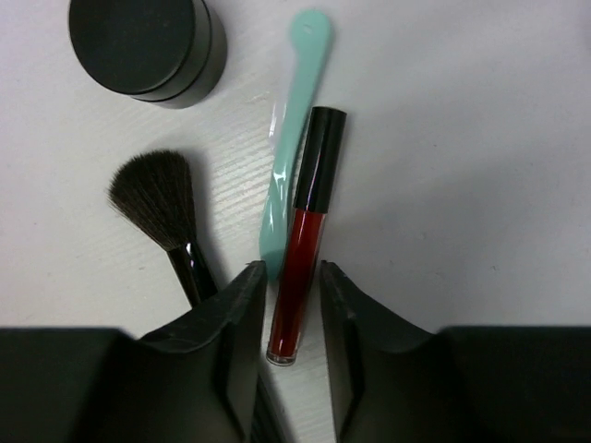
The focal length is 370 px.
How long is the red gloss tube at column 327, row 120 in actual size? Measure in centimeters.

The real-world length of the red gloss tube at column 327, row 120 comes to approximately 10.4 centimeters.

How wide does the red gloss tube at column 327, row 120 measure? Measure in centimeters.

A gripper closing on the red gloss tube at column 327, row 120 needs an opening of about 1.2 centimeters.

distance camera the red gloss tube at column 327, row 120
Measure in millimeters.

In camera coordinates, the red gloss tube at column 327, row 120 has a depth of 134 millimeters.

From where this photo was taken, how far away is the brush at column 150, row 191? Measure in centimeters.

The range from the camera to the brush at column 150, row 191 is 14.7 centimeters.

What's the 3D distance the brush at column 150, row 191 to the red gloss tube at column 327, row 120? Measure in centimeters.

Straight-line distance, the brush at column 150, row 191 to the red gloss tube at column 327, row 120: 7.5 centimeters.

